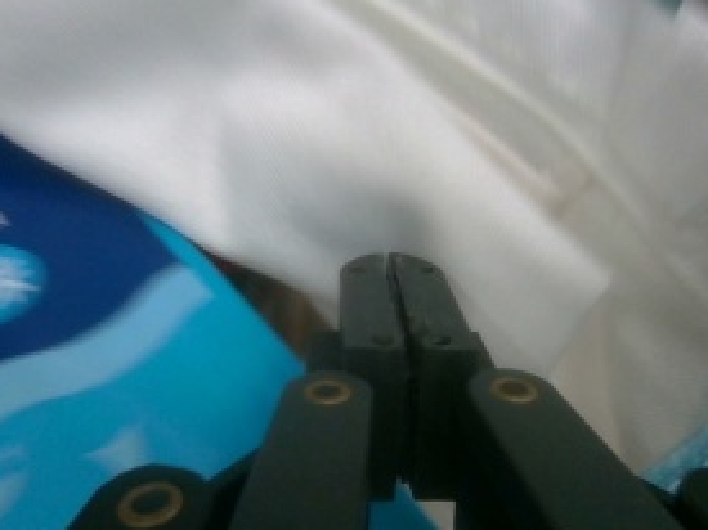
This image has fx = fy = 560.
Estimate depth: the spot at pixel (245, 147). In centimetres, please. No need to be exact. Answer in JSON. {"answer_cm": 12}
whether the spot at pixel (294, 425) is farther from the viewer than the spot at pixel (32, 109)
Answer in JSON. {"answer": false}
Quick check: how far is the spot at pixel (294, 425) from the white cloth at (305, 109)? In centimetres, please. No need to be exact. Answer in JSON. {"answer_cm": 7}
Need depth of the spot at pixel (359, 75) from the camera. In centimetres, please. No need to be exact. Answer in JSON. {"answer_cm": 12}
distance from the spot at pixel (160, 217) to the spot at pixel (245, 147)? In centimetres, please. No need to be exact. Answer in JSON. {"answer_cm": 2}
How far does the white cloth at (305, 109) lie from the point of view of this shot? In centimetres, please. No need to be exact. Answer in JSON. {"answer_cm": 12}
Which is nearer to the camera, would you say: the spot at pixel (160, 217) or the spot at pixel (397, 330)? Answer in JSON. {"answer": "spot at pixel (397, 330)"}
